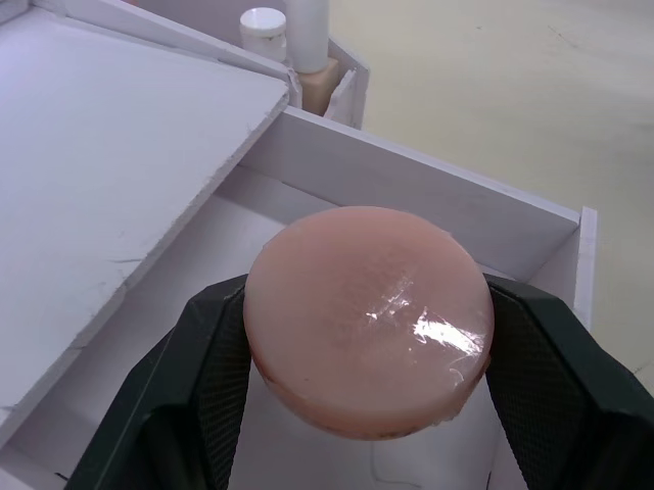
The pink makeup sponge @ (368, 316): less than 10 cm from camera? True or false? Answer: True.
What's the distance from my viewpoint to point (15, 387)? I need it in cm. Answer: Approximately 8.3 cm.
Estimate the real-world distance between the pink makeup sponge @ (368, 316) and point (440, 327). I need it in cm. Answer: About 1.5 cm apart.
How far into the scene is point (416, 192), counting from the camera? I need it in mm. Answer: I'd estimate 152 mm.
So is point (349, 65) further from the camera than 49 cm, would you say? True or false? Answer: False.
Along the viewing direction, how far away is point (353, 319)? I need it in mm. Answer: Estimated at 83 mm.
